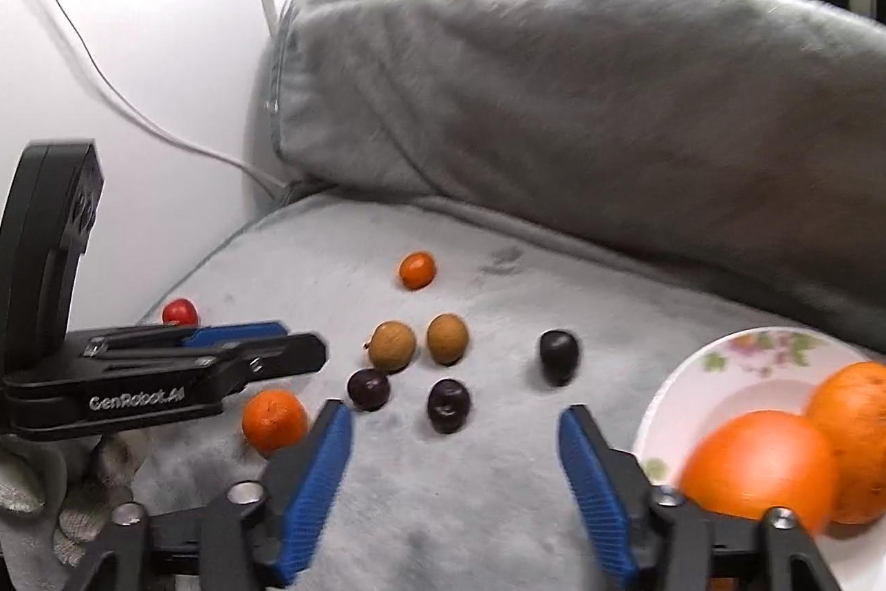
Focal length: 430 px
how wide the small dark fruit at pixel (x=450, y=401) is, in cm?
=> 2.1 cm
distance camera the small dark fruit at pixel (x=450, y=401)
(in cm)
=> 20.5 cm
